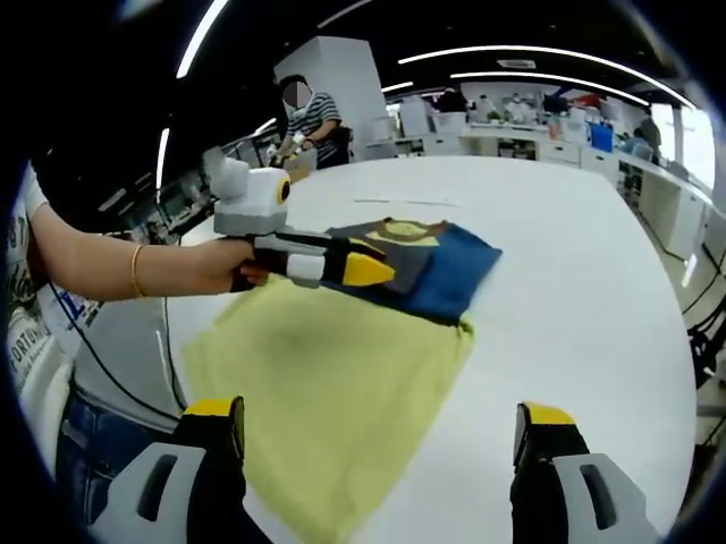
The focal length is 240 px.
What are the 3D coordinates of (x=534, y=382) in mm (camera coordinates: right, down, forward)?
(133, 77, 158)

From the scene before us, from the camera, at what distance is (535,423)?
0.073m

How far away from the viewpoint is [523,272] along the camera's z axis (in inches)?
10.32

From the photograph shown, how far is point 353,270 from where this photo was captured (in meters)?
0.224

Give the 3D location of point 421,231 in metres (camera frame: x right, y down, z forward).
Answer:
(0.077, -0.097, 0.387)

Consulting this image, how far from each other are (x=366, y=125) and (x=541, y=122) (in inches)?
166.99

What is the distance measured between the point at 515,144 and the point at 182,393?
5.364 meters

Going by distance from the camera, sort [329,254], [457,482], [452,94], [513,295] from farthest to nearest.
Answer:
[452,94] → [513,295] → [329,254] → [457,482]

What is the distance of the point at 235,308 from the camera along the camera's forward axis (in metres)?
0.350

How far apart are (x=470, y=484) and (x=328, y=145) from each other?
1.810 m

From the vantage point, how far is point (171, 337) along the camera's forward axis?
0.336 meters

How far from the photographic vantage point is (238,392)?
0.714ft

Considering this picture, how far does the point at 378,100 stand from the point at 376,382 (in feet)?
11.985

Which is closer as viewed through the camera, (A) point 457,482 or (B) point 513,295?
(A) point 457,482

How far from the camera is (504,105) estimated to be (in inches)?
145.47

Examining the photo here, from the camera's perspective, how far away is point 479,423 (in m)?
0.149

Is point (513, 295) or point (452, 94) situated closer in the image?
point (513, 295)
